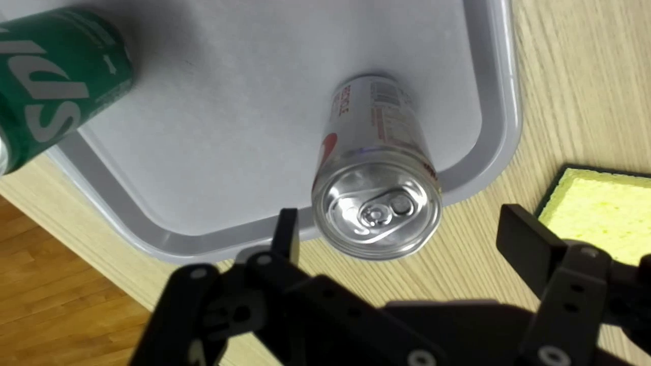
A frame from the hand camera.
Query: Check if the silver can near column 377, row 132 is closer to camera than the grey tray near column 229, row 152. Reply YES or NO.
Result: YES
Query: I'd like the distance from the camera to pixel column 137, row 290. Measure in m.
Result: about 0.360 m
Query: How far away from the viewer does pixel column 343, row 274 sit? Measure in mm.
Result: about 331 mm
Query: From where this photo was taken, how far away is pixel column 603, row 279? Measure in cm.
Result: about 9.6 cm
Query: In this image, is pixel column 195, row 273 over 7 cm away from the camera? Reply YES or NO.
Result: YES
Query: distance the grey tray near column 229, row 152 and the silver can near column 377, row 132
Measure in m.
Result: about 0.141 m
